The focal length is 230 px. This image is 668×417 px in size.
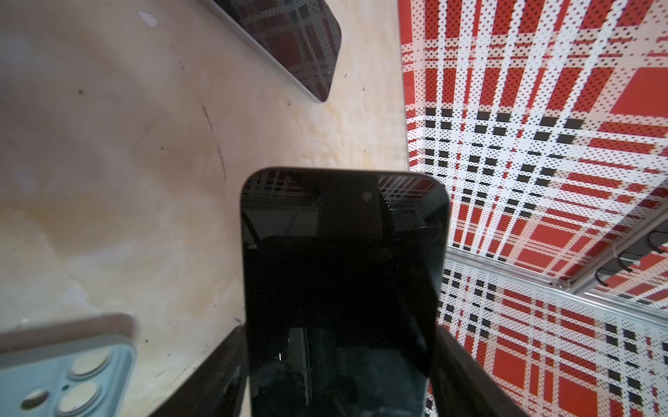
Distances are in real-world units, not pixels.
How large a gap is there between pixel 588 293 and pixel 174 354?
0.903m

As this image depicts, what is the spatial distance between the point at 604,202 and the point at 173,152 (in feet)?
2.253

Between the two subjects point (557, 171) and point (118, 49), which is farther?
point (557, 171)

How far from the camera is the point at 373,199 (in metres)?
0.082

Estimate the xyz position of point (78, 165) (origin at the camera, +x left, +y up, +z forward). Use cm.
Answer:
(11.4, 1.7, 10.3)

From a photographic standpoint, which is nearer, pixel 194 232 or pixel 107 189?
pixel 107 189

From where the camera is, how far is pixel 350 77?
0.270 metres

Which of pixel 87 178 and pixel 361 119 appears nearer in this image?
pixel 87 178

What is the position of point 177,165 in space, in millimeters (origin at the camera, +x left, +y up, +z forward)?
(94, 22, 137)

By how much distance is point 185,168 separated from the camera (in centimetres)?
14.1

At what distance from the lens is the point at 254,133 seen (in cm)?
17.7

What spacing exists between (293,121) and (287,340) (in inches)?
6.64

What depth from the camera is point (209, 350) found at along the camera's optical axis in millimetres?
185

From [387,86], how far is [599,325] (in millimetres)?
790

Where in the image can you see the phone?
(343, 270)

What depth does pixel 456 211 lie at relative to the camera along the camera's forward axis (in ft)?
2.252

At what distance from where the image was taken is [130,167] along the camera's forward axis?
0.388 ft

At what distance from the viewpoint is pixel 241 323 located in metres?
0.208
